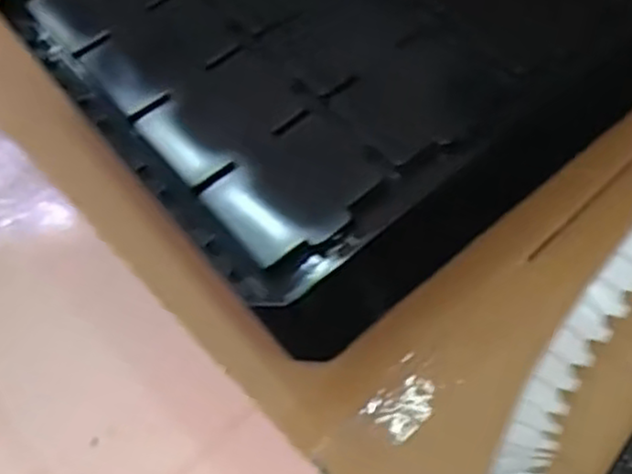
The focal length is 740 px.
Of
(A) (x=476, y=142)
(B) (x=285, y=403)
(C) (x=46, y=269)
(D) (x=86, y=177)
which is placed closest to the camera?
(A) (x=476, y=142)

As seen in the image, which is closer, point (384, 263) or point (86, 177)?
point (384, 263)

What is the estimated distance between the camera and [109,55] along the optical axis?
1.907ft

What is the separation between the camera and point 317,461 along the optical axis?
498mm

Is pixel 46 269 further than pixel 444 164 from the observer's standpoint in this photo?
Yes

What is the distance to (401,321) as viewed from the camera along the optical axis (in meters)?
0.533

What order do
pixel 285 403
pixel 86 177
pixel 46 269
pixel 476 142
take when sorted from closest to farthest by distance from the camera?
pixel 476 142
pixel 285 403
pixel 86 177
pixel 46 269

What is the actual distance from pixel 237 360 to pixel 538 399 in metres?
0.224

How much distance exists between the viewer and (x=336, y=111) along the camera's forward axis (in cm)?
51.1

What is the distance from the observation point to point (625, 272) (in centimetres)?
45.4

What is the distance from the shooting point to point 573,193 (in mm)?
547

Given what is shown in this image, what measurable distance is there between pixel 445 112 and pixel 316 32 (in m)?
0.122

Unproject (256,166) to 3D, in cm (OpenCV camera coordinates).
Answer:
(-3.5, -4.4, 49.8)

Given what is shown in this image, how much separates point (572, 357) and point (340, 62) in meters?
0.256

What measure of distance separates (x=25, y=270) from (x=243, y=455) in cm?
73.4

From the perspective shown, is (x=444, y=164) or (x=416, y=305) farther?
(x=416, y=305)

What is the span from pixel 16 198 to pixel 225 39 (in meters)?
1.108

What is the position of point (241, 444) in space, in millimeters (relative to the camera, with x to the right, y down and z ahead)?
(-127, 367, 1331)

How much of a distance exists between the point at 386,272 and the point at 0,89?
439 millimetres

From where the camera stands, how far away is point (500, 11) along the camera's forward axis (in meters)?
0.523

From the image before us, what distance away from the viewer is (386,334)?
20.91 inches

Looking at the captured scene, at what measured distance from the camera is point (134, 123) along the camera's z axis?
1.784ft

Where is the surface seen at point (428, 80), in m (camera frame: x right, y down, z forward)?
(0.077, -0.105, 0.504)
